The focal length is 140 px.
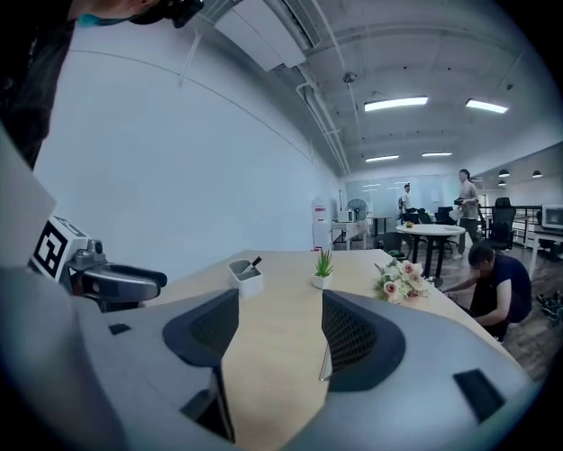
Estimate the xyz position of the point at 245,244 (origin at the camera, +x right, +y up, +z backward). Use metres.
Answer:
(-0.317, -0.171, -1.168)

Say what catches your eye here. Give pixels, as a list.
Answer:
- clip (325, 362)

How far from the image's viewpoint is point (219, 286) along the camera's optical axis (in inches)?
19.14

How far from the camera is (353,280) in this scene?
46.5 cm

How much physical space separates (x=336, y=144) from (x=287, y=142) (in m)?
2.175

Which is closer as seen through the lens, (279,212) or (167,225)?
(167,225)

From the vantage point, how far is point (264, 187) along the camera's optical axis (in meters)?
1.428

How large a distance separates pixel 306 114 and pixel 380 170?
3.314 meters

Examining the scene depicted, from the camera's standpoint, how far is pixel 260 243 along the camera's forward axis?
52.82 inches

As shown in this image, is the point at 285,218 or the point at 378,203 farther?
the point at 378,203

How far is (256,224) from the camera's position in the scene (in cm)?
130.4

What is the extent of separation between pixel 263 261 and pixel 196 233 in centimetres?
47.5

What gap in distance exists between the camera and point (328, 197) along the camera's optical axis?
392.5 centimetres

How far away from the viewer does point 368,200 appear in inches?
169.24

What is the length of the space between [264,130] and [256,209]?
1028mm

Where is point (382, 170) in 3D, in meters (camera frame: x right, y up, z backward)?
(3.610, 1.966, -4.026)

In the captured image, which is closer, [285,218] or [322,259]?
[322,259]

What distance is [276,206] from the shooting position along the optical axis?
160.5 cm
